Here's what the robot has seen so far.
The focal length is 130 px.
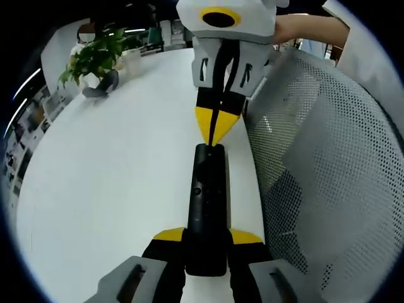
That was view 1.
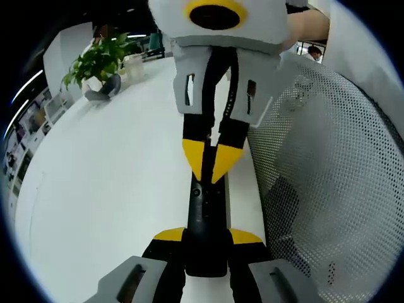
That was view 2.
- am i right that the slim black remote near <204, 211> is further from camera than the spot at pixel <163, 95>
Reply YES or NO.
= NO
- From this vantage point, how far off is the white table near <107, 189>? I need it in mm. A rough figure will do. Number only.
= 151
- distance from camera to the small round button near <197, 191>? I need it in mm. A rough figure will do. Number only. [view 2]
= 147
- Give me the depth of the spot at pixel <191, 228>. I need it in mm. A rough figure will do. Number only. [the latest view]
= 124
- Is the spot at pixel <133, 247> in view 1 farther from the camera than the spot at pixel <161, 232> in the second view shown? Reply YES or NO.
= YES
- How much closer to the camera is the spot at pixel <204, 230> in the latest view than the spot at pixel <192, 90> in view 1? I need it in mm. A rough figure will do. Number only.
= 178
